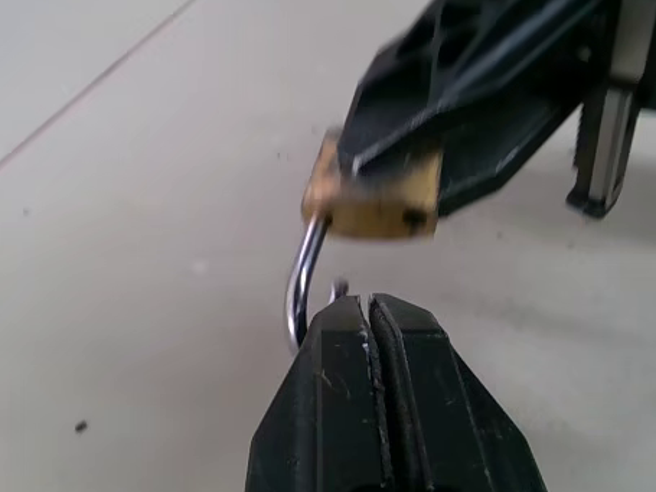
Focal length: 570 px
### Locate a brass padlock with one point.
(372, 196)

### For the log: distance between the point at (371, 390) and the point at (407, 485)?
Approximately 1.2cm

